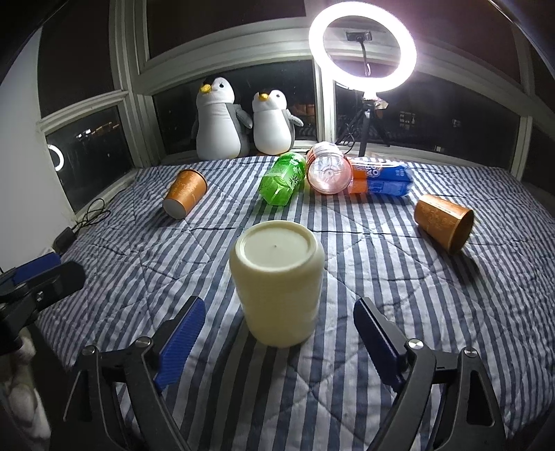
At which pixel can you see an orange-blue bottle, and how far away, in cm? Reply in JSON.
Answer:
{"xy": [380, 180], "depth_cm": 35.1}

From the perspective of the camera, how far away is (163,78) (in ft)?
1.747

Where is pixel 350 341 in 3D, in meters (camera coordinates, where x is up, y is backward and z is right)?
(-0.098, -0.183, 0.070)

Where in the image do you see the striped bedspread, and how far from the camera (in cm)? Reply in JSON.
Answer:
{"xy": [398, 295], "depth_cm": 21.5}

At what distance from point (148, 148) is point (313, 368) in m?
0.974

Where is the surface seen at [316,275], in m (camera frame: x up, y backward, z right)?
(-0.025, -0.147, 0.026)

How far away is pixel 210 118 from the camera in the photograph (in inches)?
21.91

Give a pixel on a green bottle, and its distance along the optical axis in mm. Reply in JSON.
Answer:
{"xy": [284, 178], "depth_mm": 350}

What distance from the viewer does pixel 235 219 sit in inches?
14.44

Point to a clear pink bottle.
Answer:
[328,171]

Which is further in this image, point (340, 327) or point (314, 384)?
point (340, 327)

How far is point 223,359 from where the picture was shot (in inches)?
7.06

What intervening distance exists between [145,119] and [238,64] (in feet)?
1.500

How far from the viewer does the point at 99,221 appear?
44.5 centimetres

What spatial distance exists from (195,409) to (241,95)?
812 mm

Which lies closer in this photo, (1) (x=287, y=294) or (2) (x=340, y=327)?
(1) (x=287, y=294)

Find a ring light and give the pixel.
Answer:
(363, 47)

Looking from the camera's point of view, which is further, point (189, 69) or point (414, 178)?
point (189, 69)

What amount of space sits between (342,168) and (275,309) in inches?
11.89

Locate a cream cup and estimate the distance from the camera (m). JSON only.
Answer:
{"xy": [277, 288], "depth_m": 0.139}

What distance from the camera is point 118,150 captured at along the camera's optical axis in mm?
647

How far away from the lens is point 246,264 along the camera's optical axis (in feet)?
0.469

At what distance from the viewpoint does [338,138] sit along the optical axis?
63.0 centimetres
